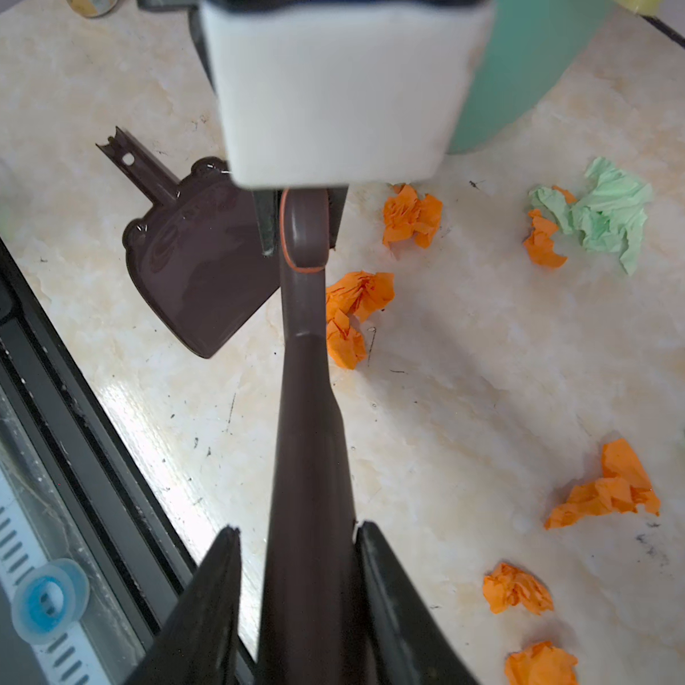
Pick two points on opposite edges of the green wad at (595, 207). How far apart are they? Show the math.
Physical size: about 7.4 cm
Edge pixels: (577, 239), (619, 168)
Apparent size = sqrt((619 - 577)^2 + (239 - 168)^2) = 82 px
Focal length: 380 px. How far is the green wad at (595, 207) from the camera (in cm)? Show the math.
Distance from the camera = focal length * physical size / apparent size = 380 * 7.4 / 82 = 34.3 cm
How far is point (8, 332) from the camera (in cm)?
36.7
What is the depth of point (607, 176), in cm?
36.0
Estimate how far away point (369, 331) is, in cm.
35.6
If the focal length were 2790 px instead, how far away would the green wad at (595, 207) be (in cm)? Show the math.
Distance from the camera = focal length * physical size / apparent size = 2790 * 7.4 / 82 = 251.8 cm
